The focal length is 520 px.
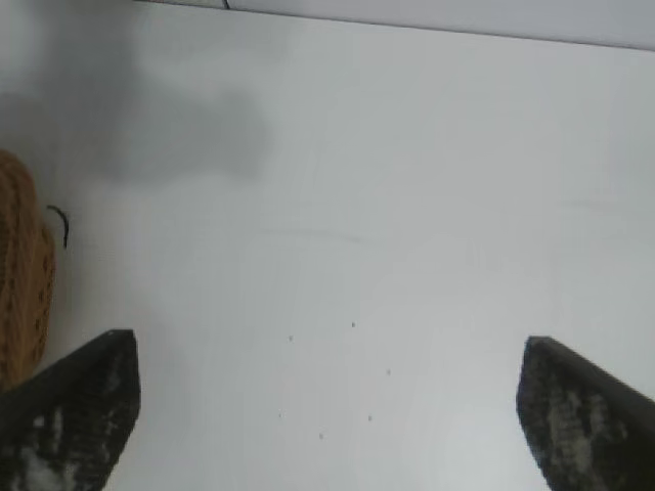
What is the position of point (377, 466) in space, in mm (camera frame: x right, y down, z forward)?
(33, 167, 378)

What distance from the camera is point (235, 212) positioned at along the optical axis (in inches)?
15.67

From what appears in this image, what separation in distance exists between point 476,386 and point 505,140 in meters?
0.184

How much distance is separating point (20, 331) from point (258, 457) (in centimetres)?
17.9

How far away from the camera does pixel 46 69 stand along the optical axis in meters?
0.412

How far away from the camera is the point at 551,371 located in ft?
0.352

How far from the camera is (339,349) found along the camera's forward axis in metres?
0.387

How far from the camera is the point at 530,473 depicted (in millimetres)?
376

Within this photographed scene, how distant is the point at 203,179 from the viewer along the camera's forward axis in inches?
15.79

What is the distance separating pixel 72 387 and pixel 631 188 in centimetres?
41.1

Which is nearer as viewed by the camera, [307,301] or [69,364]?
[69,364]

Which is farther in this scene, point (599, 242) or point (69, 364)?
point (599, 242)

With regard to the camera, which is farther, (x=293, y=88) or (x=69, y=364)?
(x=293, y=88)

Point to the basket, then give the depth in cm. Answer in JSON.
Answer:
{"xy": [23, 297], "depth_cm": 32.1}

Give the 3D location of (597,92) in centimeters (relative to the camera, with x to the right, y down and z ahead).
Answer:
(20.3, -10.8, 40.4)

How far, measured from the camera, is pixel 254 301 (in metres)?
0.391

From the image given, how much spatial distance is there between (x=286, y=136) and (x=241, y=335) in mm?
154

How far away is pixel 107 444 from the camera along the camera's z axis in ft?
0.348
